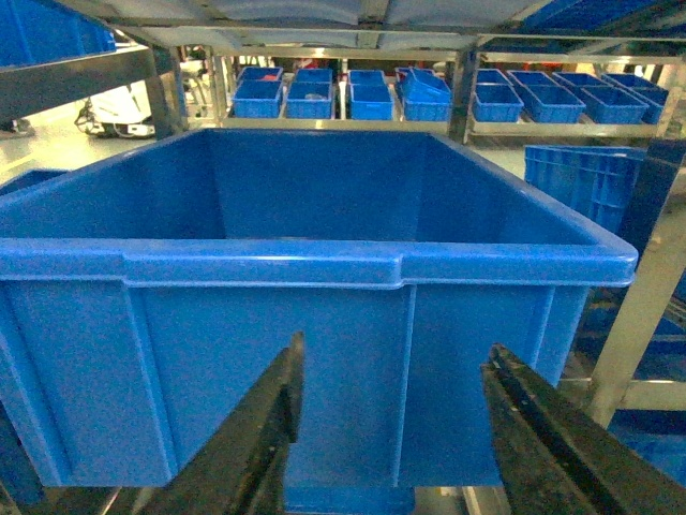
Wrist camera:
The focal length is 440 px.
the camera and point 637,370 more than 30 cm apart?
Yes.
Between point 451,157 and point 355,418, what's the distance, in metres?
My estimate is 0.35 m.
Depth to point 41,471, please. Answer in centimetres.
It's about 26 cm away.
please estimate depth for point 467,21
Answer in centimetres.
Somewhere near 60 cm.
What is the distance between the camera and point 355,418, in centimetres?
Roughly 24 cm from the viewpoint.
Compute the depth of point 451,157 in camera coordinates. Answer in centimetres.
Roughly 49 cm.
